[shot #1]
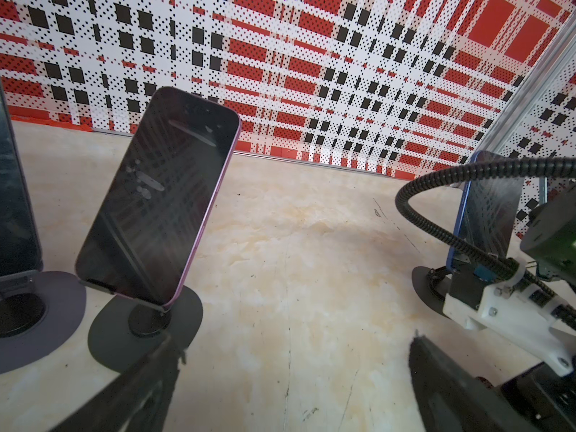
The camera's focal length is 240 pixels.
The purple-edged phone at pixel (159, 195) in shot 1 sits 7.1 inches from the camera.
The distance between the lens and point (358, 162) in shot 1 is 25.9 inches.
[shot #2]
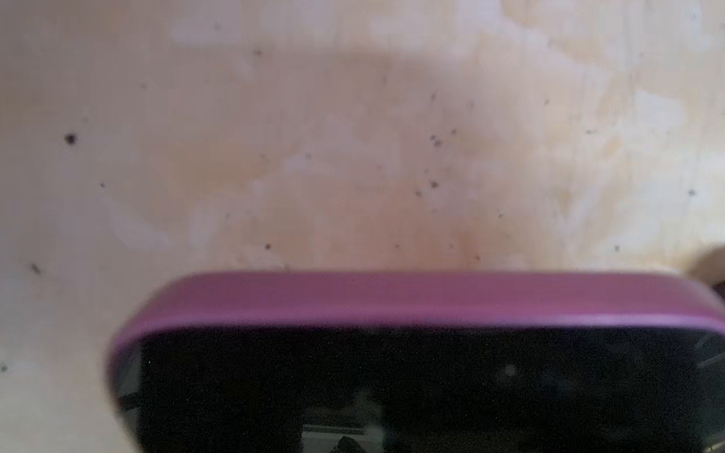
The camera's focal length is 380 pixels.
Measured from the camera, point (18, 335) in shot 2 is 4.2 inches away.
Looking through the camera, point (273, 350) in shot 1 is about 9.0 inches away.
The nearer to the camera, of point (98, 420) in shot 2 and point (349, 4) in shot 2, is point (349, 4) in shot 2.
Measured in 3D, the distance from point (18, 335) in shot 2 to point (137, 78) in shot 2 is 2.6 inches.
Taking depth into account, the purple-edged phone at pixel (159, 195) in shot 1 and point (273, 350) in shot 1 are 6.4 inches apart.
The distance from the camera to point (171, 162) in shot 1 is 7.2 inches.
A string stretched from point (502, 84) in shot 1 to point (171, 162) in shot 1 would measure 30.8 inches.
